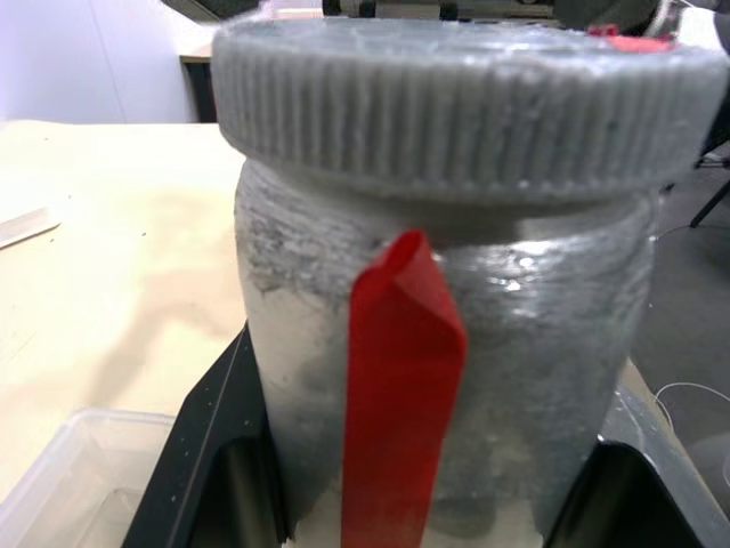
What's the depth to the spot at column 666, row 446? Give it in inches. -> 2.4
what depth is the spot at column 151, row 352 at
Give it in inches. -> 10.8
Please report the distance between the lens and the spot at column 165, row 298. Give it in inches. -> 12.5
